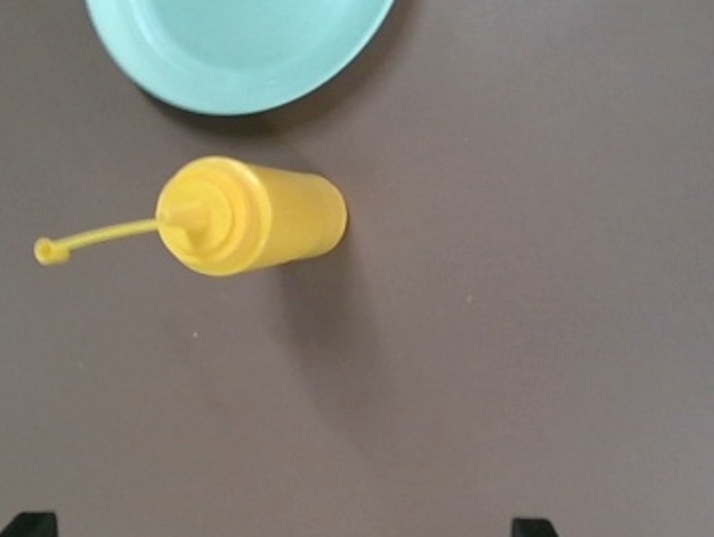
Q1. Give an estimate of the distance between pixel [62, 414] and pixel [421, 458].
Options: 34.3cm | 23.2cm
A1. 23.2cm

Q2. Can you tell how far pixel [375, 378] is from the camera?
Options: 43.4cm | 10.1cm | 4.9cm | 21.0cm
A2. 43.4cm

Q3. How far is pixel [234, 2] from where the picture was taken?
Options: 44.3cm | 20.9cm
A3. 44.3cm

